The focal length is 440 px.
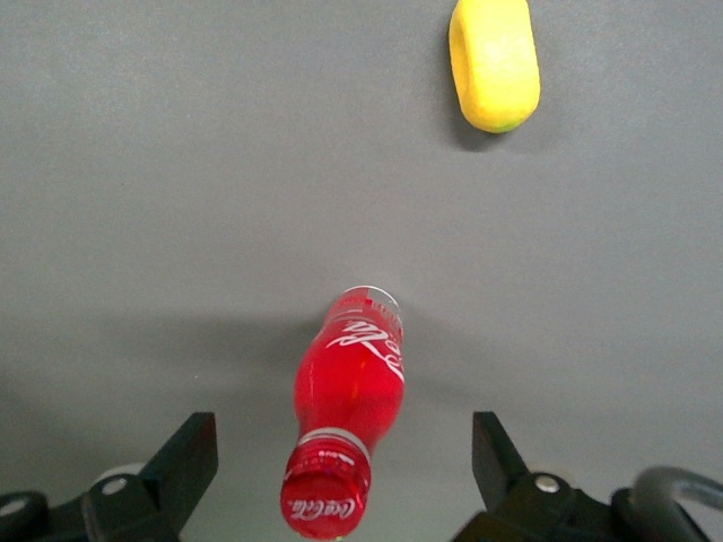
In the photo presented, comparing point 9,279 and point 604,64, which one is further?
point 9,279

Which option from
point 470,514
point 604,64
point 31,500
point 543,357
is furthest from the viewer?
point 470,514

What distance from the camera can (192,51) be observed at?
285 mm

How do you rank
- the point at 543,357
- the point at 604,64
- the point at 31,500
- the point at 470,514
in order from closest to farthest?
the point at 31,500, the point at 604,64, the point at 543,357, the point at 470,514

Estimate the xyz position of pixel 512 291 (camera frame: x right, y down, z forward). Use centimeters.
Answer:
(10.3, 1.5, 30.9)

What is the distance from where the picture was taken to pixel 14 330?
32.7 centimetres

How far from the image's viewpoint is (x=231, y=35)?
0.927ft

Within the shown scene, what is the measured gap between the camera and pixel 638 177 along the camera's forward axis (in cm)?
29.1

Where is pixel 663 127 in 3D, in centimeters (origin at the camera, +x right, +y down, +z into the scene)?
(19.6, -9.6, 28.5)

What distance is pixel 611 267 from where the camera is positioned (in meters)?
0.30

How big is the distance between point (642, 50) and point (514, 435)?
0.28 metres

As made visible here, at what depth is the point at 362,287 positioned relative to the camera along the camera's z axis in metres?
0.31

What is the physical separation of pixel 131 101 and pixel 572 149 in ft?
0.98

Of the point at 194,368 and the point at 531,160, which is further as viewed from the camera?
the point at 194,368

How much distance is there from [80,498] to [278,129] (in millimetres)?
245

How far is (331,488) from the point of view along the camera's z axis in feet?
0.41

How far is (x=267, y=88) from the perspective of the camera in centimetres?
28.8

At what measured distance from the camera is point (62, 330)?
32.5 cm

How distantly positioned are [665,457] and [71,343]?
18.13 inches

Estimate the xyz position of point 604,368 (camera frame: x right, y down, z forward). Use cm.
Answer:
(17.5, 7.1, 31.7)

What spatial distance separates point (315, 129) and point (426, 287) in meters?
0.13

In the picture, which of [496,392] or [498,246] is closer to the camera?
[498,246]

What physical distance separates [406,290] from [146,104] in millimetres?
219
